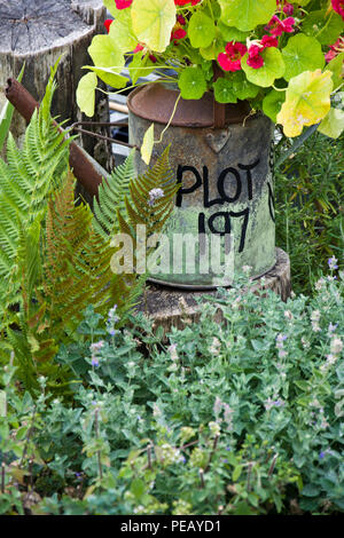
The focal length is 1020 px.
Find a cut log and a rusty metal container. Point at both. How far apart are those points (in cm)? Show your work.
Cut log: at (189, 303), depth: about 191.2 cm
Rusty metal container: at (212, 184), depth: about 185.3 cm
Difference in the image plane: about 22.3 cm
Depth difference = 191.2 - 185.3 = 5.9 cm
Total distance = sqrt(difference in the image plane^2 + depth difference^2) = sqrt(22.3^2 + 5.9^2) = 23.1 cm
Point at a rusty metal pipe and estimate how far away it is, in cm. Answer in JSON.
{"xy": [76, 152], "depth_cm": 188.9}
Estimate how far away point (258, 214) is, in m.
1.913
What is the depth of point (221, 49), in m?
1.718
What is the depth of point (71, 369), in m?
1.580
